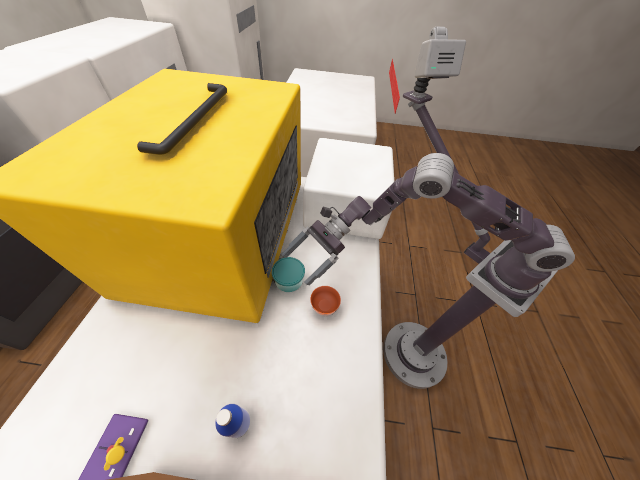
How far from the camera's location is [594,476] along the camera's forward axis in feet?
3.915

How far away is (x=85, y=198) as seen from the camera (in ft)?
1.563

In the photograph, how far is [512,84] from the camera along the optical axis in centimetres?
291.1

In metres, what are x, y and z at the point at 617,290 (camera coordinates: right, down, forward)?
(2.225, 0.378, 1.878)

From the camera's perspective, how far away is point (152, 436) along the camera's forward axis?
0.614 m

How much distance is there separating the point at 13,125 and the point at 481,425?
2.774 meters

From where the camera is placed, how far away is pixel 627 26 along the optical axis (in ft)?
8.001

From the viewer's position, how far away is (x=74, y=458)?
22.89 inches

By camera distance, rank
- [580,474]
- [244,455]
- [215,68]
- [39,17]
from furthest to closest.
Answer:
[39,17]
[215,68]
[580,474]
[244,455]

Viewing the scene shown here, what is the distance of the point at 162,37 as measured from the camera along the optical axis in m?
1.940

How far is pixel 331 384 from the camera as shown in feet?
2.319

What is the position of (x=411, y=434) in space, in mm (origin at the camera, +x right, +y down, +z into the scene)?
(458, 973, 1257)

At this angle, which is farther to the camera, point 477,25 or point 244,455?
point 477,25

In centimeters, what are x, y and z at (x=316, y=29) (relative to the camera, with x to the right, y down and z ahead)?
(-3.8, -231.2, 275.9)

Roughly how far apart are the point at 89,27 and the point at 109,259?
231.5 cm

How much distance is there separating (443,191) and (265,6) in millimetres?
3316

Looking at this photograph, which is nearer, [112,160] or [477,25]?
[112,160]

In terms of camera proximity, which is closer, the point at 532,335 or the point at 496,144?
the point at 532,335

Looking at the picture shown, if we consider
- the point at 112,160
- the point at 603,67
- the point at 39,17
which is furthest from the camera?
the point at 603,67

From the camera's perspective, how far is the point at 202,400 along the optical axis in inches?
26.23

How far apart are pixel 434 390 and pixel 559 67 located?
3.622m

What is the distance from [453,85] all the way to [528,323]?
9.006 ft

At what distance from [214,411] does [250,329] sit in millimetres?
222
